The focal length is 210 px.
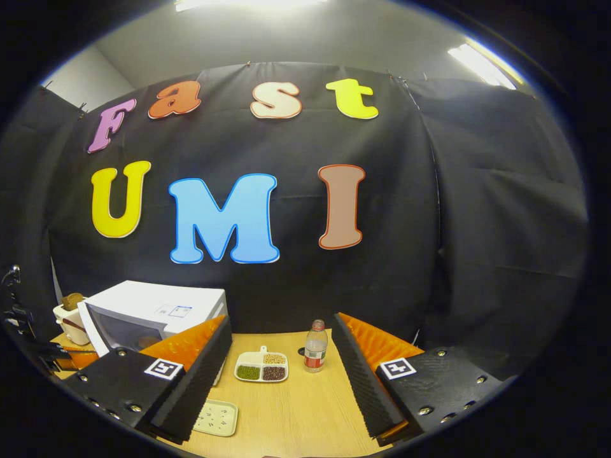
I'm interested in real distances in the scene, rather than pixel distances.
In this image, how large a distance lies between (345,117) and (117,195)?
0.869 m

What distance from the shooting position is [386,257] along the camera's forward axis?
677 millimetres

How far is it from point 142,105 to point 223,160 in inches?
20.30

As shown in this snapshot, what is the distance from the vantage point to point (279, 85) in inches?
21.42

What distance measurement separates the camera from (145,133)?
1.576 feet

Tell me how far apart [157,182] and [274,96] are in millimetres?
509

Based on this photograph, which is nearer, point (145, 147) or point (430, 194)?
point (145, 147)

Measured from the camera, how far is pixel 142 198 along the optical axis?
51.4cm

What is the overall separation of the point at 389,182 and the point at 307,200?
298 mm

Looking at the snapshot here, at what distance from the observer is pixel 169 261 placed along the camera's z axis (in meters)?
0.550

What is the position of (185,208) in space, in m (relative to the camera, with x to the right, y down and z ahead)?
(-0.358, -0.073, 0.533)

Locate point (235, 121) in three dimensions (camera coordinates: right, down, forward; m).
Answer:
(-0.211, -0.396, 0.540)

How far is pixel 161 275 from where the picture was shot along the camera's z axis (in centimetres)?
54.8

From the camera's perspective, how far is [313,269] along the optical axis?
24.86 inches

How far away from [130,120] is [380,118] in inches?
38.29

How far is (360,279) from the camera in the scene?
0.669 m

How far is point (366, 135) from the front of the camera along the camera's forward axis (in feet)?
2.036

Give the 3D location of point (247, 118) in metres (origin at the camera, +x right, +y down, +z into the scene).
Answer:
(-0.175, -0.404, 0.545)

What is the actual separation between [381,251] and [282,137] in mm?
534
